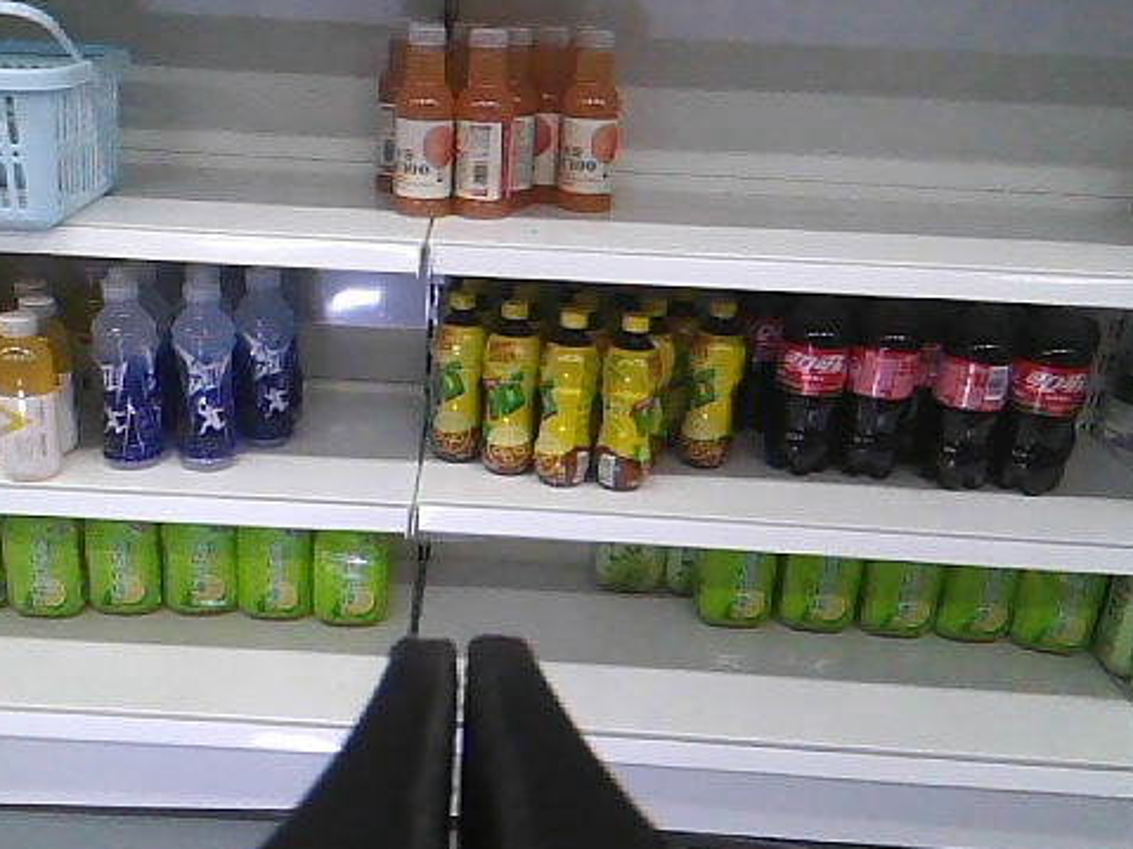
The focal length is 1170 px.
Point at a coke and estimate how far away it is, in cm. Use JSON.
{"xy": [1056, 355], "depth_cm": 132.2}
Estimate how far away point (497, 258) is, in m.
1.185
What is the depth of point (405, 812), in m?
0.083
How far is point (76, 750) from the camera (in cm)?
138.5
